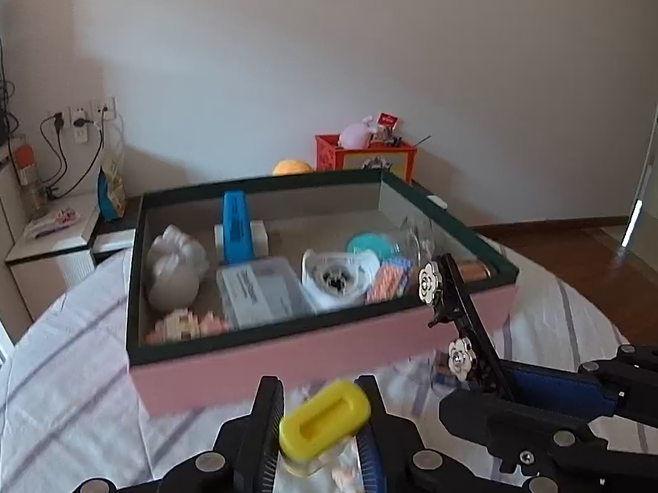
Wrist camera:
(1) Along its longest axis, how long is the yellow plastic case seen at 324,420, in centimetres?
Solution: 2.8
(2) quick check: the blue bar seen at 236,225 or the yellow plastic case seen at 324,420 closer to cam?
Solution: yellow plastic case
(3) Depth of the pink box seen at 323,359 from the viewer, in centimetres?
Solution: 24.1
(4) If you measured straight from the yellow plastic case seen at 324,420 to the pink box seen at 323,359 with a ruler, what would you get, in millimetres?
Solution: 143
